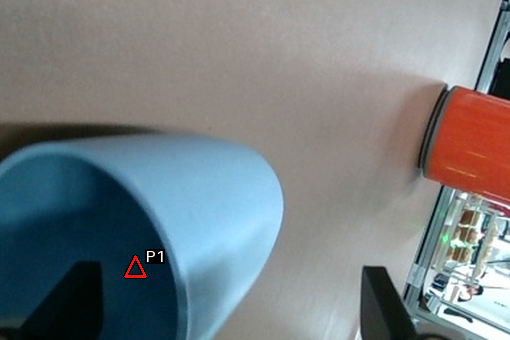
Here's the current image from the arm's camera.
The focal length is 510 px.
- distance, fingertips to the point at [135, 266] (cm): 5.6
